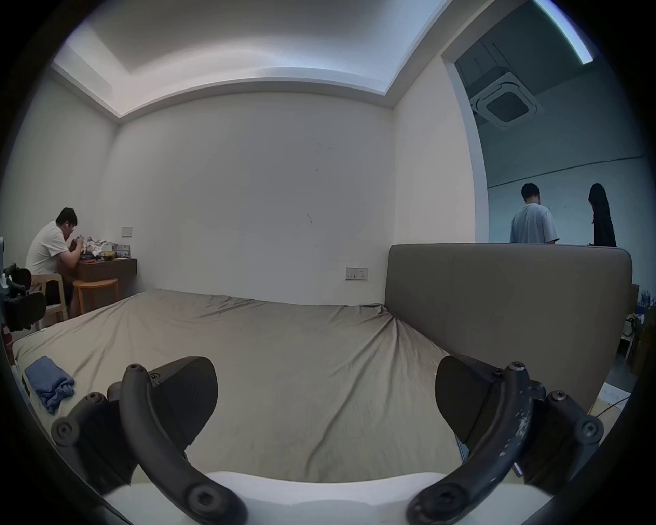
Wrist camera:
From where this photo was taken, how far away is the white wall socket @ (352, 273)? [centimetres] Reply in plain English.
Somewhere near 148.8 cm.
